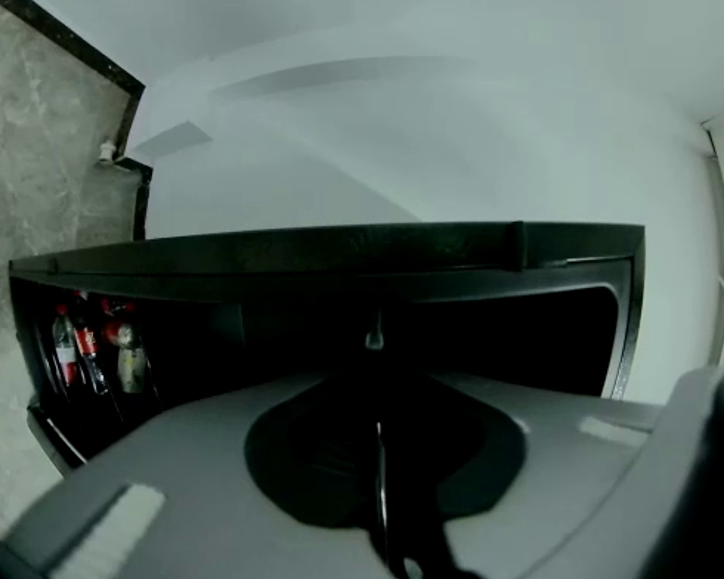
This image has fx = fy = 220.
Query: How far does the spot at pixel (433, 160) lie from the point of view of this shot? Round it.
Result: Depth: 0.44 m.
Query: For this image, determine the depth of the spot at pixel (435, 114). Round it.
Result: Its depth is about 0.41 m.
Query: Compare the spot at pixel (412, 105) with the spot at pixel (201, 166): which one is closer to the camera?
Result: The nearer one is the spot at pixel (412, 105).
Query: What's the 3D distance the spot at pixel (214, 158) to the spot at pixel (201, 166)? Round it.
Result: Approximately 0.05 m.
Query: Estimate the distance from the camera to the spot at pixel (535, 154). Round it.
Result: Maybe 0.40 m.
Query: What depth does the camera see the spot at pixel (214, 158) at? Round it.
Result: About 0.49 m.
